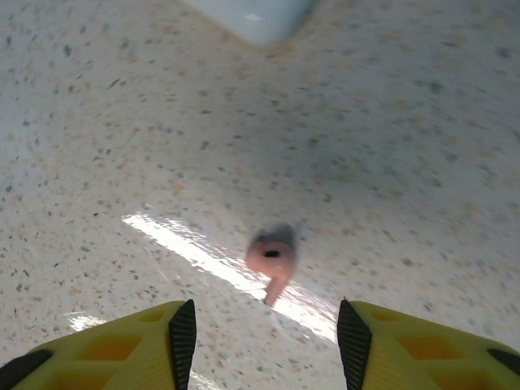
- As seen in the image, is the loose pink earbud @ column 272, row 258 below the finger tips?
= No
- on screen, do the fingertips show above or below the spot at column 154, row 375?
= Above
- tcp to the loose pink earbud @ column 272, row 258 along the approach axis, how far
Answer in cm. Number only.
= 4.0
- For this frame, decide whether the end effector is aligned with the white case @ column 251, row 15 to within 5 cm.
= No
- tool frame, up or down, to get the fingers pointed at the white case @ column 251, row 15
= up
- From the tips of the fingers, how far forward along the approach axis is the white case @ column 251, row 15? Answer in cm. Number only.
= 6.0
